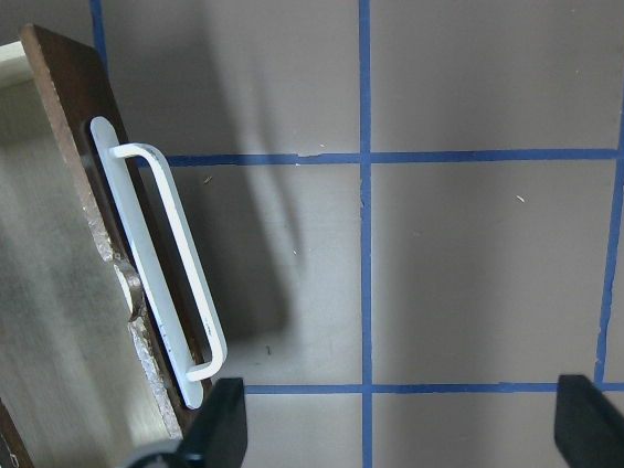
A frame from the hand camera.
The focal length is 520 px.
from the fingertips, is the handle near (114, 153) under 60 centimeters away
Yep
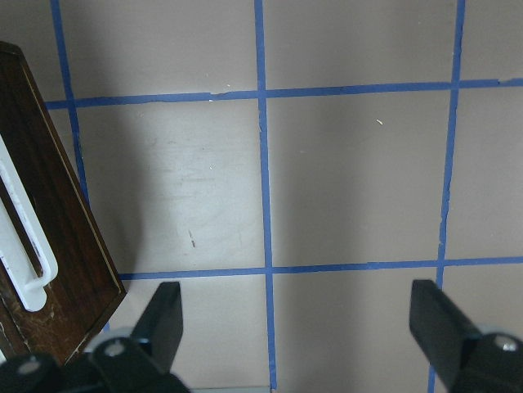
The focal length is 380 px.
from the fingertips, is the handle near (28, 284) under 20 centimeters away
Nope
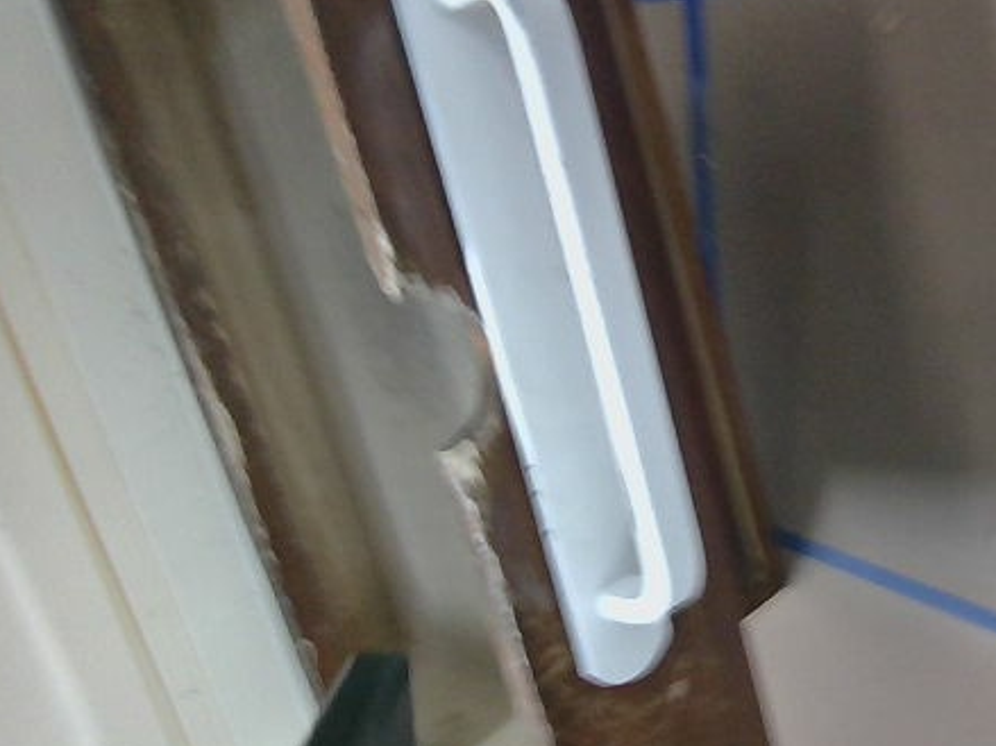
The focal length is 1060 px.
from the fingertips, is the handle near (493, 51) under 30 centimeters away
Yep
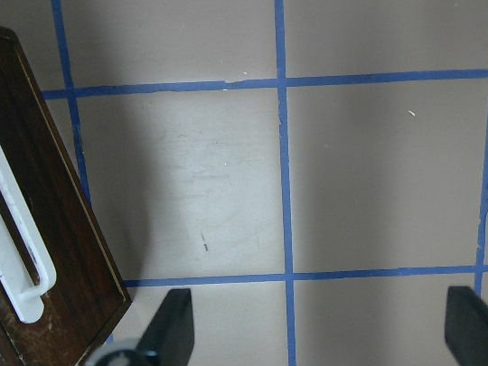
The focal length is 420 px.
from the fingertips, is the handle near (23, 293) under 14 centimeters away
Nope
